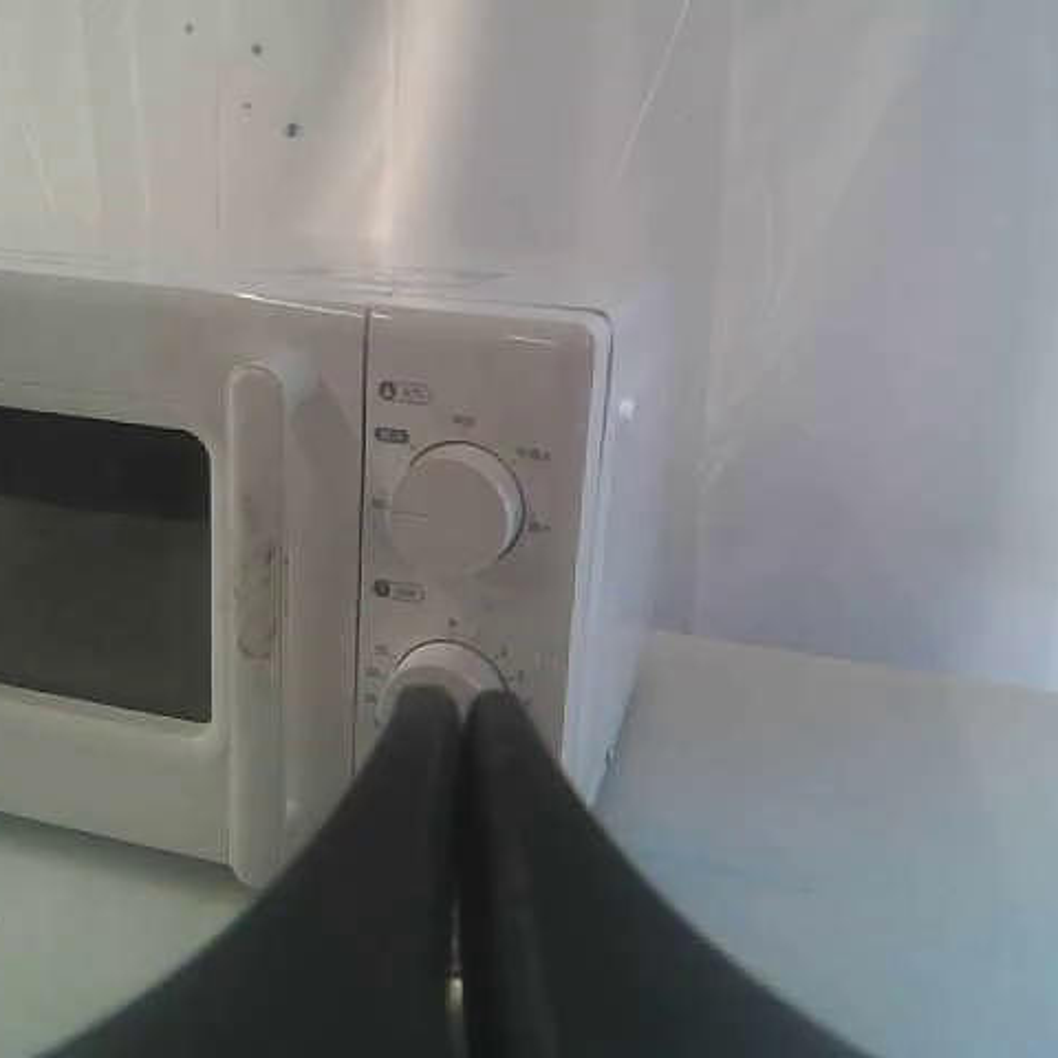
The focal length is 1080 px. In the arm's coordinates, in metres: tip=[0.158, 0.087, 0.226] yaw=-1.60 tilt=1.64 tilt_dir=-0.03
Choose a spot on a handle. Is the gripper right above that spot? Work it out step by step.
Handle: pixel (261, 620)
Spot straight below the gripper: below the picture
Error right in the picture ≈ -0.066 m
Error up in the picture ≈ 0.247 m
Picture right, in the arm's axes = (cos(yaw), sin(yaw)) = (cos(-1.60), sin(-1.60)) = (-0.029, -1.000)
Picture up, in the arm's axes = (-sin(yaw), cos(yaw)) = (1.000, -0.029)
Move = error right × picture right + error up × picture up = -0.066 × (-0.029, -1.000) + 0.247 × (1.000, -0.029) = (0.249, 0.059) m
Goal = tip + move = (0.158, 0.087) + (0.249, 0.059) = (0.407, 0.146) m
Length of the move = √(0.249² + 0.059²) = 0.256 m
Lined up (within 0.02 m)? 0.256 ≥ 0.02, so no
